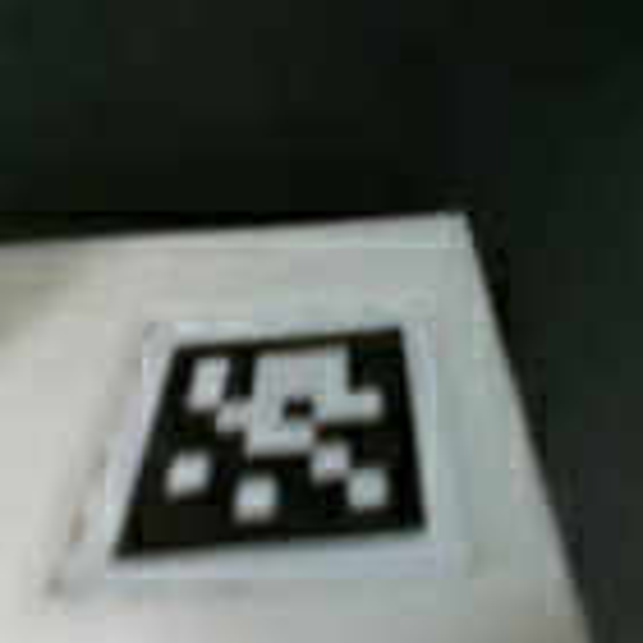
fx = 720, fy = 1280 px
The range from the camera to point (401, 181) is 8.8 centimetres.
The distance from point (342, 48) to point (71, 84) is 3.1 centimetres.
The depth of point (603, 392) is 9.5 centimetres.
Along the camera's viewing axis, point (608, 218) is 8.9 centimetres out.
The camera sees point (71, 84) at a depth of 8.6 centimetres.
